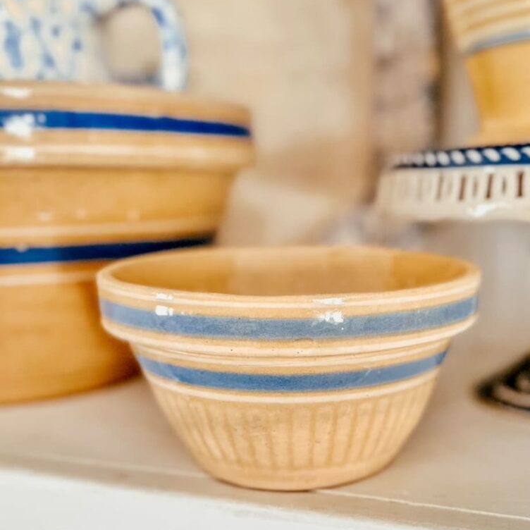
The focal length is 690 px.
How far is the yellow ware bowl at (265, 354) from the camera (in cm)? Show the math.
Endpoints: (99, 316), (476, 316)
Actual size ≈ 13.5 cm
Size in the image = 476 − 99 = 377 px
Depth = focal length × actual size ÷ size in the image = 690 × 13.5 ÷ 377 = 24.7 cm
